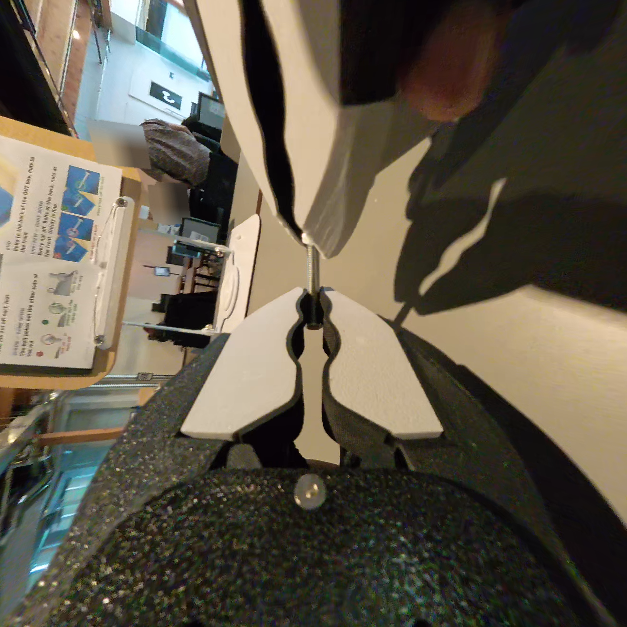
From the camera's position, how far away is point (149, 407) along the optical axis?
0.069 metres

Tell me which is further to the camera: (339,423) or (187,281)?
(187,281)

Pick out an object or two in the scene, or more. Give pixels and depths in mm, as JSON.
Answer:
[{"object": "person", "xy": [176, 156], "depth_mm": 2707}, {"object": "wooden board", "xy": [131, 185], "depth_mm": 378}, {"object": "silver bolt", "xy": [312, 271], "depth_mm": 118}]

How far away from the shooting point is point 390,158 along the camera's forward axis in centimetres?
8.1

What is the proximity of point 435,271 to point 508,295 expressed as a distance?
34 millimetres

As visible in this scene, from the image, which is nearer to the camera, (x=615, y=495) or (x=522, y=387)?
(x=615, y=495)

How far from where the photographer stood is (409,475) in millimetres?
53

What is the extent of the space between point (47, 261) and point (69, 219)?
6.3 centimetres

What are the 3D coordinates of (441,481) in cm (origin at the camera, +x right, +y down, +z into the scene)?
(2.5, 3.4, 5.2)

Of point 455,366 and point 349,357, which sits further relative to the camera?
point 455,366

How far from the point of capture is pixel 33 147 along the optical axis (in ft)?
1.102

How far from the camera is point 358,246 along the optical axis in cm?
18.1

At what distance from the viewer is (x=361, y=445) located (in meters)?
0.069

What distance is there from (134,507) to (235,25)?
11.6 centimetres

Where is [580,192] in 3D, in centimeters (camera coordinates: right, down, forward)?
(9.0, -4.1, 8.9)

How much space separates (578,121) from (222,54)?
0.121 m

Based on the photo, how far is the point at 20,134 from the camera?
33.4 centimetres

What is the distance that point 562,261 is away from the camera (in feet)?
0.296
